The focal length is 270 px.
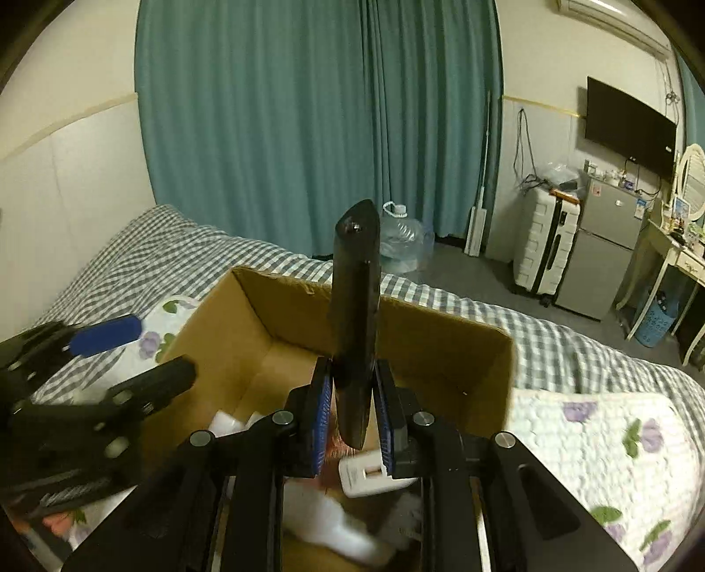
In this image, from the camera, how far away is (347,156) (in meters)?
1.61

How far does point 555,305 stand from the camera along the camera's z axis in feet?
4.34

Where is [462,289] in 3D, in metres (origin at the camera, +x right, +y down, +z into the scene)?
(0.670, -0.035, 1.556)

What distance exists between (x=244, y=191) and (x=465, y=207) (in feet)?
4.85

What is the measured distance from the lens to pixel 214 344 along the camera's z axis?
205 millimetres

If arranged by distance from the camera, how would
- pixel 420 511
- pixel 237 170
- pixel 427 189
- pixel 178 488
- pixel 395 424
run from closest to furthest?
pixel 178 488 → pixel 395 424 → pixel 420 511 → pixel 237 170 → pixel 427 189

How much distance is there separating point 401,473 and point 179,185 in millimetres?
1127

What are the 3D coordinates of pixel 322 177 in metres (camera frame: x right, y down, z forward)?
(-0.172, -0.687, 1.466)

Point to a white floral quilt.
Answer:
(617, 440)

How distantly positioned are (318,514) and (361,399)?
12.6 cm

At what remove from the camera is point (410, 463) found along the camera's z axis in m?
0.07

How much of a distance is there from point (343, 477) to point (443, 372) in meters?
0.12

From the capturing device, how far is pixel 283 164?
119.3cm

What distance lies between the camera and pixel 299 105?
1124mm

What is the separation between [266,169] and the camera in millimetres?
1128

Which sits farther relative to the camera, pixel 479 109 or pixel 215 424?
pixel 479 109

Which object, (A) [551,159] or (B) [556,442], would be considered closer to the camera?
(B) [556,442]

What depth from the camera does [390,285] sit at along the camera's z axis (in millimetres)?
356
